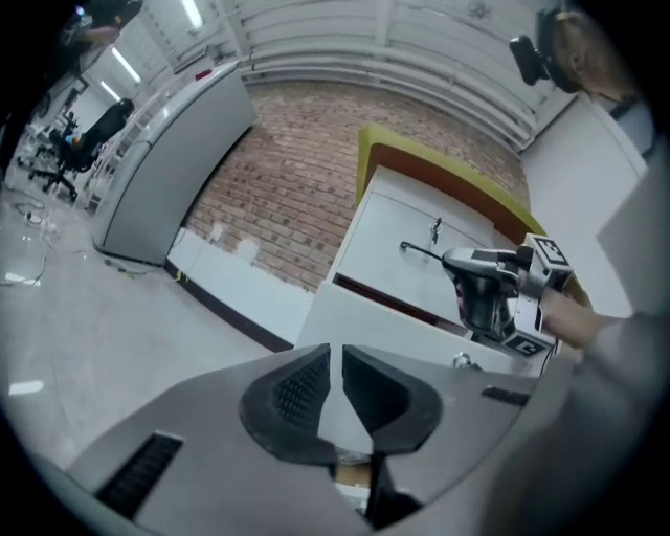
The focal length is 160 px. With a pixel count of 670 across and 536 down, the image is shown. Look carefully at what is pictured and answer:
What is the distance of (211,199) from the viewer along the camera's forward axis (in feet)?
3.186

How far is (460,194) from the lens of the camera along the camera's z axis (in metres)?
0.281

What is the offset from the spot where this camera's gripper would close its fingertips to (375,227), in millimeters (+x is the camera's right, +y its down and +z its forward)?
(73, -133, 192)

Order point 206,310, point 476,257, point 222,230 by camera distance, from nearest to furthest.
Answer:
point 476,257, point 206,310, point 222,230

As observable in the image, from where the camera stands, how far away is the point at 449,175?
25.4 cm

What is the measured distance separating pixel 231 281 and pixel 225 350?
16.48 inches

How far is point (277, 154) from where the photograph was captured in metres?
0.995

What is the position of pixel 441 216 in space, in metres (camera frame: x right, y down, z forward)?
(0.232, -0.112, 0.296)

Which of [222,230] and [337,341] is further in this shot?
[222,230]

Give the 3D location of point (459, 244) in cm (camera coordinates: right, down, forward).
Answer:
(26.6, -5.0, 28.5)

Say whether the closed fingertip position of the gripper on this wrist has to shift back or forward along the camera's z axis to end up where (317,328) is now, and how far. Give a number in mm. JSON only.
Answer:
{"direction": "forward", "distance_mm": 164}

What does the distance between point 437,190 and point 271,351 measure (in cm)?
92.8

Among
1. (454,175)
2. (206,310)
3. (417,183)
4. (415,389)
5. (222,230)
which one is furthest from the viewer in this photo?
(222,230)

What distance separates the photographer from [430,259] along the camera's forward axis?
285 mm

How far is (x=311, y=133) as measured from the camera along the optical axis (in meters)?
1.014

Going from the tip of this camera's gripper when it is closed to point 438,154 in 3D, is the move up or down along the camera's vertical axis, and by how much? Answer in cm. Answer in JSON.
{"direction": "up", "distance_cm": 26.6}

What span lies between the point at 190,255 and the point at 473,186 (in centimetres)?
143.6

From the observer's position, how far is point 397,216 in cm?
30.3

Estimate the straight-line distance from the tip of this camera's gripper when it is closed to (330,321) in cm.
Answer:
17.2

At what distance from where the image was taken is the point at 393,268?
0.941 ft

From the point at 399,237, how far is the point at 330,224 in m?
0.634

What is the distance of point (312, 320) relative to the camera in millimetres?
277

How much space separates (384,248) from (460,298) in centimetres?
15.6

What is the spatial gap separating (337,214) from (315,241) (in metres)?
0.206

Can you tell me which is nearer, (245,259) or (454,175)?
(454,175)

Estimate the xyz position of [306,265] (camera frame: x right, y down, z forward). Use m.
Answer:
(-0.152, -0.014, 0.853)

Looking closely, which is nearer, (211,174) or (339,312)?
(339,312)
